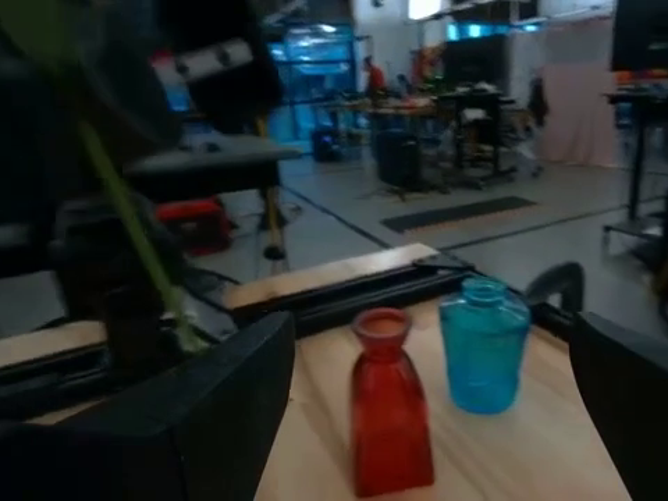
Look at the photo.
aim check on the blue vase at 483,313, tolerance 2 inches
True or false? false
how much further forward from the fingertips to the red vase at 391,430 About 5 inches along the axis.
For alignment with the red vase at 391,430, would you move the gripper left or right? Hmm, left.
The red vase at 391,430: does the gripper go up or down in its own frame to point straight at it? It's down.
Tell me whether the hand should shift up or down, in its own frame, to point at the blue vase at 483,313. It's down.
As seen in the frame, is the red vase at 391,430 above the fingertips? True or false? False.
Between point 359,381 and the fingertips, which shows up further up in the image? In the image, the fingertips appear further up.
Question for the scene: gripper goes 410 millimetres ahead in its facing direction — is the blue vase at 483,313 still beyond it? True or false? false
